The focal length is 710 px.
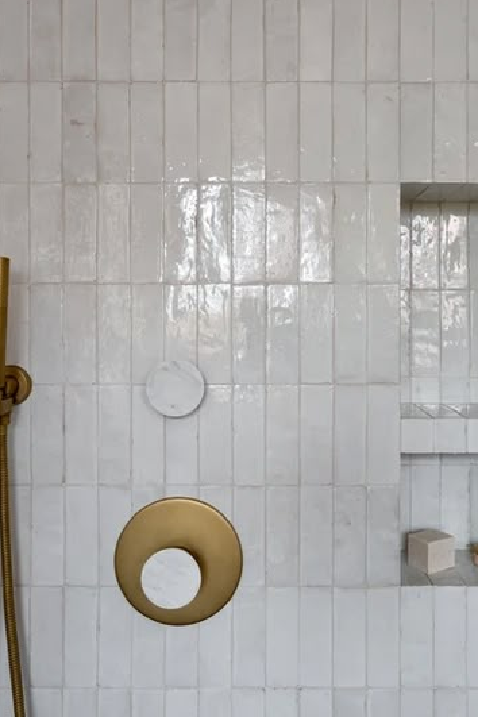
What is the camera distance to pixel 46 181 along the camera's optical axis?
45.3 inches

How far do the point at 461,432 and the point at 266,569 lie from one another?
1.26 feet

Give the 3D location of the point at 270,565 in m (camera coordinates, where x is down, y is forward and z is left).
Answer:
(0.33, 1.15, -0.05)

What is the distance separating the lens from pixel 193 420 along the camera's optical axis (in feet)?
3.77

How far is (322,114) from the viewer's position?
113cm

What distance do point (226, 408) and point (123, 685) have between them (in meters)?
0.47

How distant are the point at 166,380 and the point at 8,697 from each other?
1.87ft

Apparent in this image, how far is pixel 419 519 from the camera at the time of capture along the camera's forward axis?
4.43 ft

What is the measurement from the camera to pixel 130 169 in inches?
45.0

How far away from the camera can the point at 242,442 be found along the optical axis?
45.2 inches

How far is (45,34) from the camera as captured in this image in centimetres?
115

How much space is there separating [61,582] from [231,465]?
0.33 meters

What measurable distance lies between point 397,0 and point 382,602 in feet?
3.17

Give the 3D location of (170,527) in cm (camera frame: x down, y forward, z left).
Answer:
(27, 114, 11)

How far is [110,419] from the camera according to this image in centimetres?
116

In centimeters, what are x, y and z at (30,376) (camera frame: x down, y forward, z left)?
(3, 116, 33)

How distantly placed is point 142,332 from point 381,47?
60cm

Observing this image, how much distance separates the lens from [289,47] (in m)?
1.13
